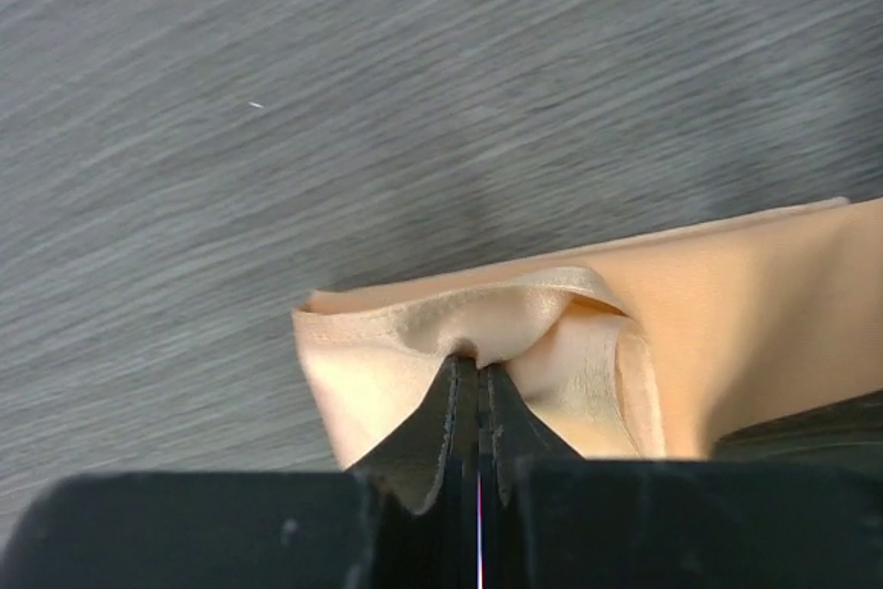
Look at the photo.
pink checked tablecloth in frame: no
cloth position in the image: [763, 315]
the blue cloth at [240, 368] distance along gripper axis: no blue cloth in this image
